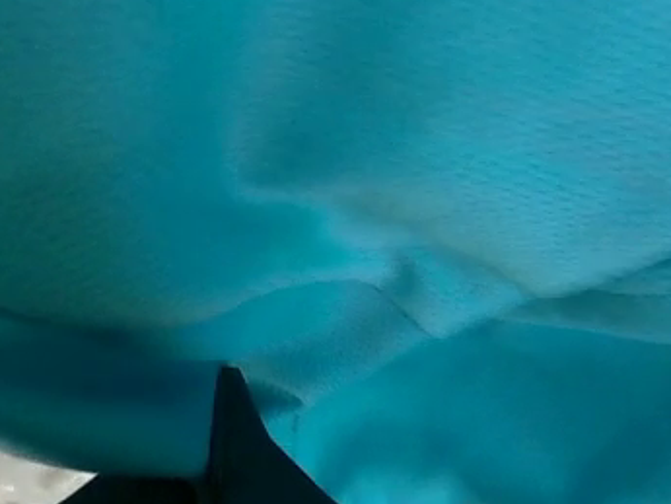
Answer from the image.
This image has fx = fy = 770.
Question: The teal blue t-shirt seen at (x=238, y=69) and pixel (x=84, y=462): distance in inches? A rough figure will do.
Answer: 2 inches

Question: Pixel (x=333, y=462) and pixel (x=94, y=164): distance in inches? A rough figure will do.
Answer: 4 inches

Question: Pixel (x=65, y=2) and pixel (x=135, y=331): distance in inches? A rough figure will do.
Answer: 2 inches

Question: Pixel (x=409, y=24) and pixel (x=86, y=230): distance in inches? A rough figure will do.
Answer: 2 inches

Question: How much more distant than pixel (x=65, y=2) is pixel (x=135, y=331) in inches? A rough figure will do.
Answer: 1 inch

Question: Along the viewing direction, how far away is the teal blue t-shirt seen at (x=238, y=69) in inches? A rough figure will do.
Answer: 3 inches

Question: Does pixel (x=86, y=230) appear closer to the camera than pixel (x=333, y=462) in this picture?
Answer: yep

